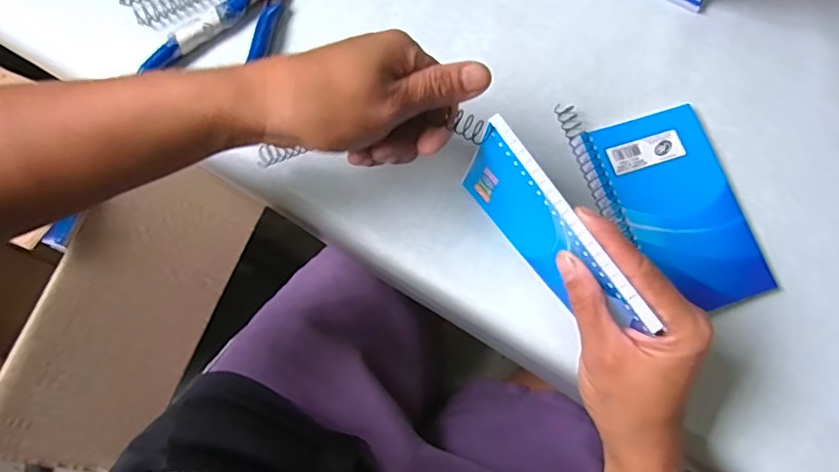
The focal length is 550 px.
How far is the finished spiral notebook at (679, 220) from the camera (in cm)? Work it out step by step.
Edges: (555, 107), (776, 288)
Actual size: about 18.3 cm
Apparent size = sqrt((776 - 555)^2 + (288 - 107)^2) = 286 px
Distance = focal length * actual size / apparent size = 550 * 18.3 / 286 = 35.2 cm
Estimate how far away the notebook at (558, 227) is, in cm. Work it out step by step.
Edges: (486, 123), (653, 335)
Actual size: about 14.9 cm
Apparent size = sqrt((653 - 486)^2 + (335 - 123)^2) = 270 px
Distance = focal length * actual size / apparent size = 550 * 14.9 / 270 = 30.4 cm
